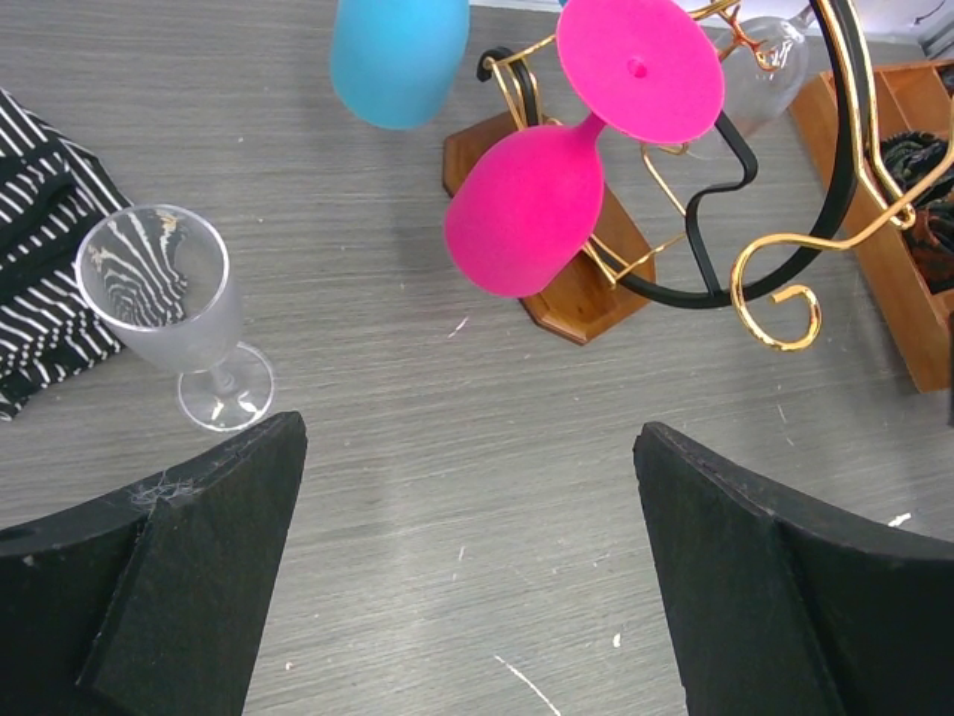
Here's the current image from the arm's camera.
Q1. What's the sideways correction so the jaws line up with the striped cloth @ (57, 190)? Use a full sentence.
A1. The side offset from the fingertips to the striped cloth @ (57, 190) works out to 11.2 inches to the left.

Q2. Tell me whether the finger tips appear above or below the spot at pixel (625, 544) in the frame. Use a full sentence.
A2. The finger tips appear above the spot at pixel (625, 544) in the frame.

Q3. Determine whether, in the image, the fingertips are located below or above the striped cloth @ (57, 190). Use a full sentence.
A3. In the image, the fingertips are below the striped cloth @ (57, 190).

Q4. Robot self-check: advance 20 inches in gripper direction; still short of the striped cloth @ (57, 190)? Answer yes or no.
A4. no

